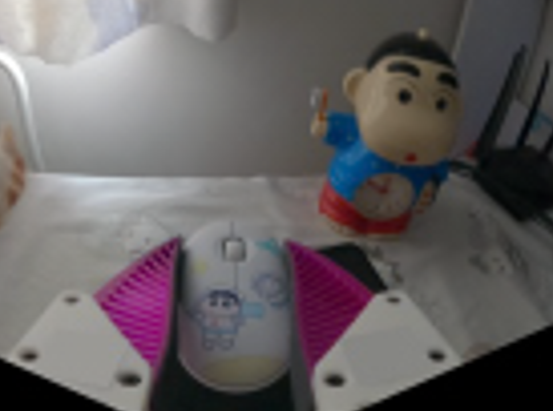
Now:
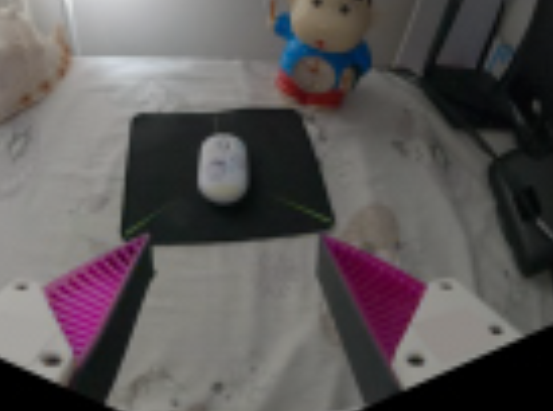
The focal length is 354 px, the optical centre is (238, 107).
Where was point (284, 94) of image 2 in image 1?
[335, 224]
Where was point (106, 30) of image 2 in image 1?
[74, 130]
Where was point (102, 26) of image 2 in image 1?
[68, 125]
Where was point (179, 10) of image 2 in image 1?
[166, 106]
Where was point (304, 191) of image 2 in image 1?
hidden
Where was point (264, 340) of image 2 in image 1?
out of view
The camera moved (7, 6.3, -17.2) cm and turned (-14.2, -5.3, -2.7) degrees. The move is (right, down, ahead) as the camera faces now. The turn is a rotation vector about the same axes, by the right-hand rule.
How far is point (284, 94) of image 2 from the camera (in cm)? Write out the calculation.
Same point in image 1: (335, 224)
Lens distortion: too large to triangulate
Estimated depth ≈ 56.3 cm
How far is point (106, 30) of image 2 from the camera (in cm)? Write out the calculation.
Same point in image 1: (74, 130)
Lens distortion: too large to triangulate
Estimated depth ≈ 82.4 cm
